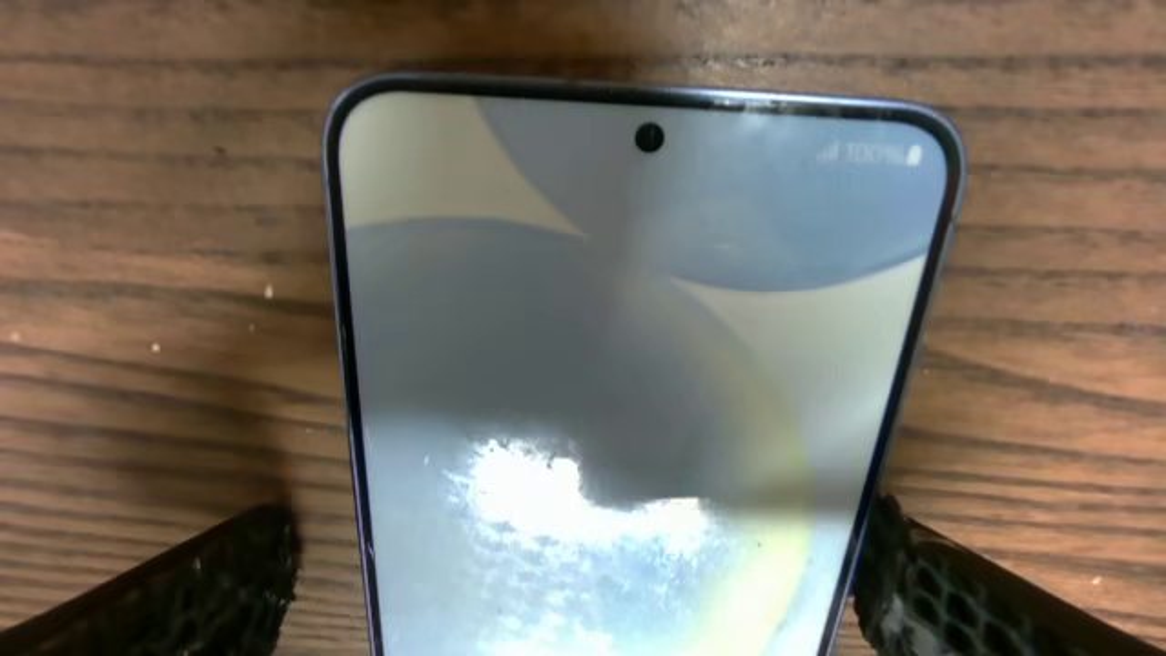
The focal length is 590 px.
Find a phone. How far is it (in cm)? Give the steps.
Pixel: (638, 257)
Edge pixels: (343, 365), (910, 365)
Apparent size = 910 - 343 = 567 px
Actual size ~ 7.9 cm
Distance = focal length * actual size / apparent size = 590 * 7.9 / 567 = 8.2 cm
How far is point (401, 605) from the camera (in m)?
0.097
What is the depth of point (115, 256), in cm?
7.9
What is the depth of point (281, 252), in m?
0.080
